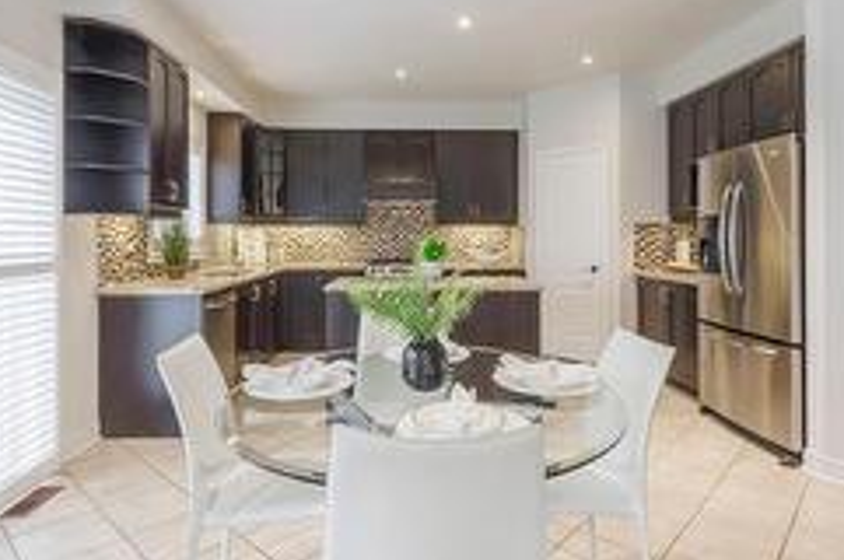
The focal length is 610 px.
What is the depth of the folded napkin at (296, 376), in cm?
208.0
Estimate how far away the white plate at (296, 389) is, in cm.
197.9
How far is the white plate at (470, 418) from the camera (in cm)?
159.5
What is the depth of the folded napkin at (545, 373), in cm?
214.5
